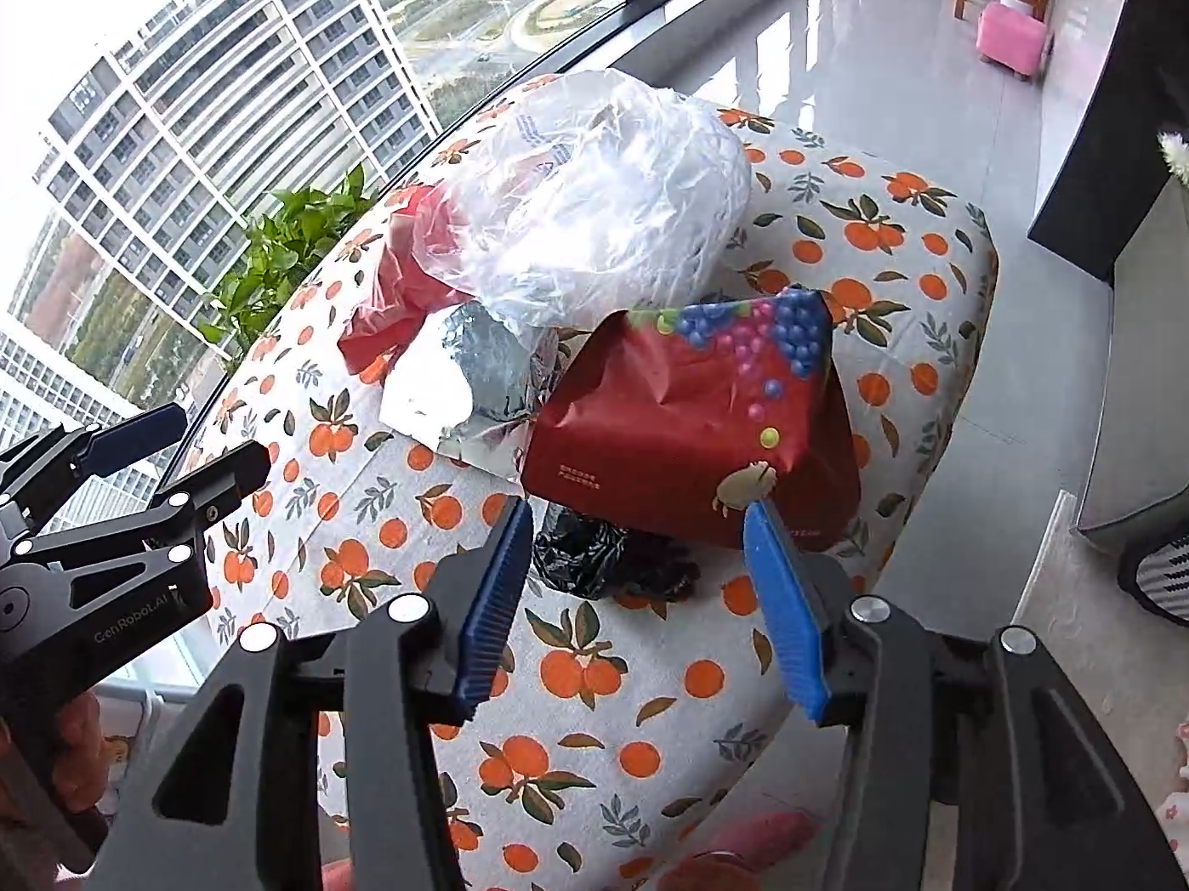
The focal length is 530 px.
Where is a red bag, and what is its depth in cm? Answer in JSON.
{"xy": [691, 420], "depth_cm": 23.2}
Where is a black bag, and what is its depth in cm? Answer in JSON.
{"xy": [614, 556], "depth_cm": 23.2}
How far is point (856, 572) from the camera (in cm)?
24.8
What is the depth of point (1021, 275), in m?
1.002
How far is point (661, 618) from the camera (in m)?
0.246
